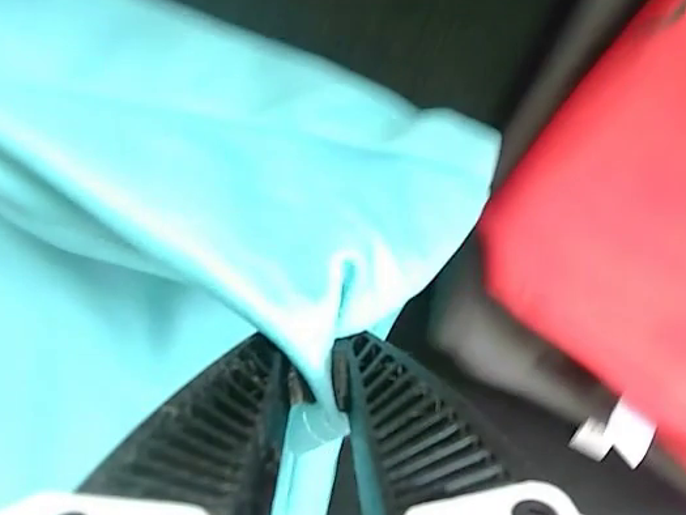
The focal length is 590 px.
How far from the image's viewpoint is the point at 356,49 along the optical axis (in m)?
0.205

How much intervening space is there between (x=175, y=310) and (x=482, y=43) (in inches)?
5.57

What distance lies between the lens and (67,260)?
0.189m

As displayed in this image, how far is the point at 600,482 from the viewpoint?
0.771 ft

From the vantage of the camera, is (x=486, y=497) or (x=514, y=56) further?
(x=514, y=56)

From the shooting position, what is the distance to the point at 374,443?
95 mm

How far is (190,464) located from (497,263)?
0.438 feet

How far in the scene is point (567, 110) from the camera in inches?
8.14

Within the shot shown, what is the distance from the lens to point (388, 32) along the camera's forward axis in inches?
8.10

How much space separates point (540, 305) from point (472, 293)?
31 millimetres

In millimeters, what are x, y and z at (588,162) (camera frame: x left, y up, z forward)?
(-82, 32, 198)

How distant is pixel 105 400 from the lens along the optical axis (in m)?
0.198

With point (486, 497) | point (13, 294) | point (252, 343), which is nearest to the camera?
point (486, 497)

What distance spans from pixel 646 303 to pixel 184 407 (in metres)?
0.159

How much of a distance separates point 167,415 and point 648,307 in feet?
0.535

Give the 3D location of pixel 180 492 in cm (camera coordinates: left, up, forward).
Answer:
(2.3, -3.3, 8.4)

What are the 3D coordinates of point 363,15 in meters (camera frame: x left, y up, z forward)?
(-0.007, 0.084, 0.204)

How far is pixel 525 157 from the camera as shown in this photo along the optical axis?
0.206 metres

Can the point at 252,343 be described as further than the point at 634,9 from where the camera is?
No

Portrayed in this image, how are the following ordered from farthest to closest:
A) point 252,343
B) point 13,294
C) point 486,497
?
point 13,294 → point 252,343 → point 486,497

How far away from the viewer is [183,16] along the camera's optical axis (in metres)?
0.197

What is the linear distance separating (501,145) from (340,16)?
0.241ft

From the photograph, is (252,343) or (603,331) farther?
(603,331)
